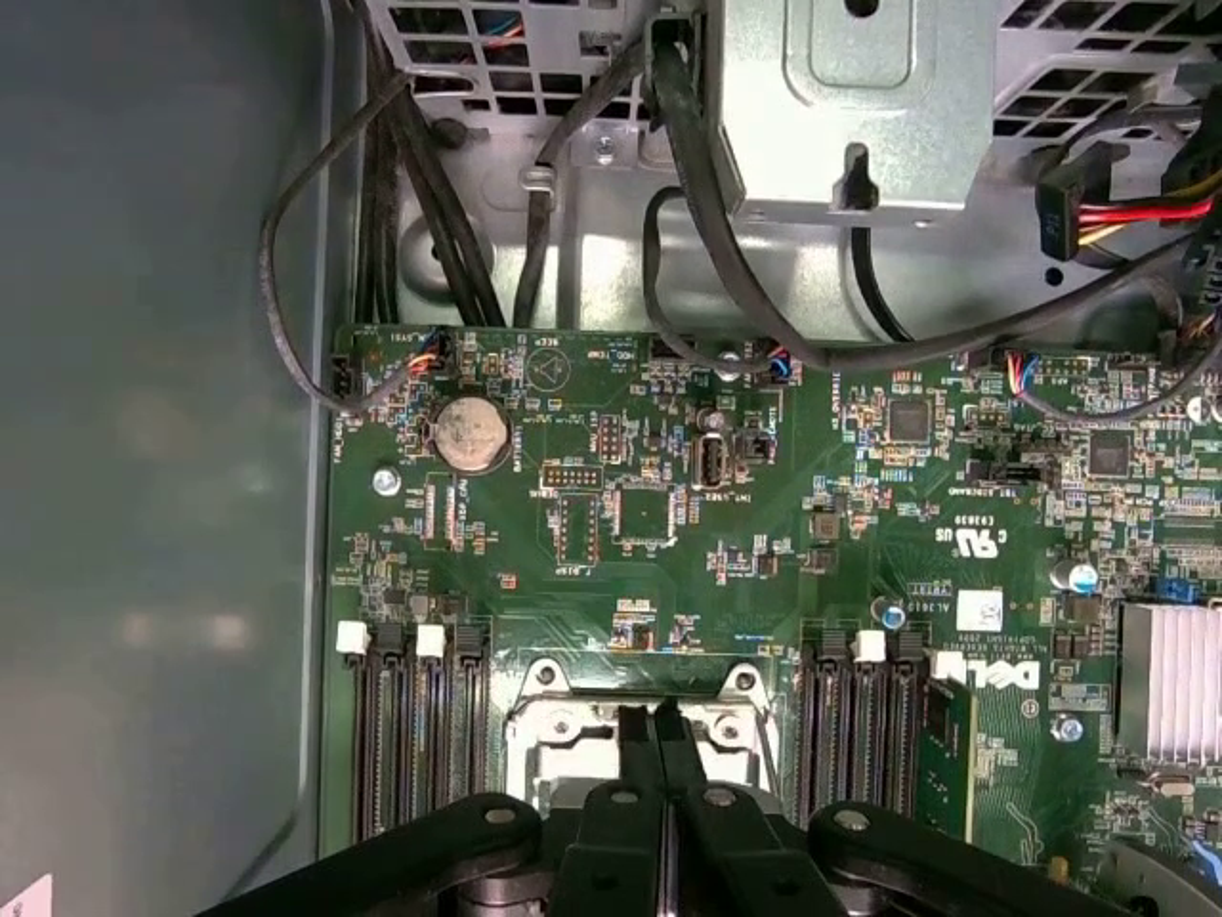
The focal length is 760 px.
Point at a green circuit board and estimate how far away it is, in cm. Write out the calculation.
Location: (673, 524)
Endpoints: (328, 566), (1118, 628)
Span in pixels = sqrt((1118 - 328)**2 + (628 - 566)**2) = 792 px
Physical span ~ 22.5 cm
Depth = focal length * physical span / span in pixels = 760 * 22.5 / 792 = 21.6 cm
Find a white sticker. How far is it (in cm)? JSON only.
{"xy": [978, 610], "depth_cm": 21.3}
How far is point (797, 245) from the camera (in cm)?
22.6
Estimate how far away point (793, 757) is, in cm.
21.2
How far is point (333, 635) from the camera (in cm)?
20.9
